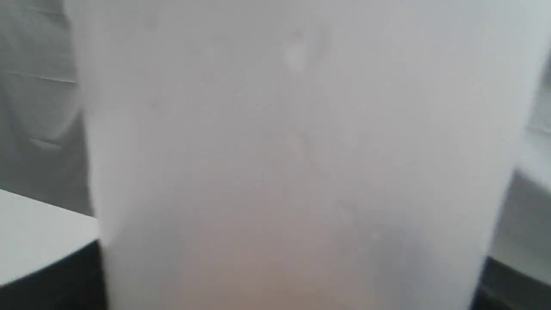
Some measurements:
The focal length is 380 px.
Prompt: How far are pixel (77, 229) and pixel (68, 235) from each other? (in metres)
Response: 0.025m

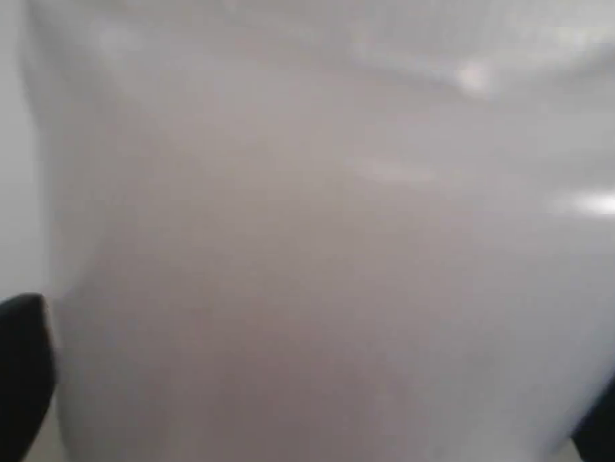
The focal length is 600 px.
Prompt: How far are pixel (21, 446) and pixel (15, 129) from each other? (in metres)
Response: 0.192m

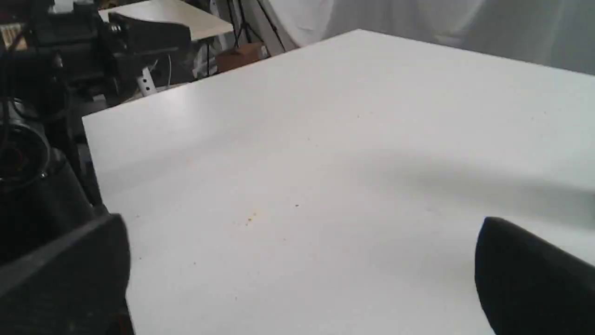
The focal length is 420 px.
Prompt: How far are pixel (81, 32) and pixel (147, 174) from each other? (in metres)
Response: 0.230m

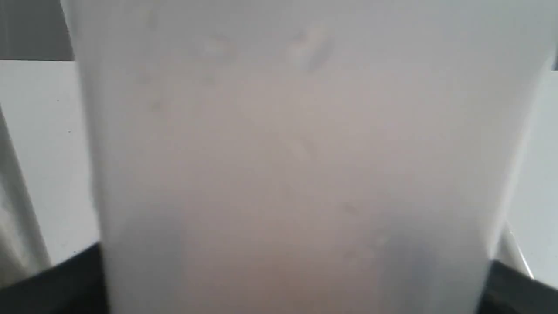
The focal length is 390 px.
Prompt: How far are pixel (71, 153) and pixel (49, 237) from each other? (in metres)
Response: 0.083m

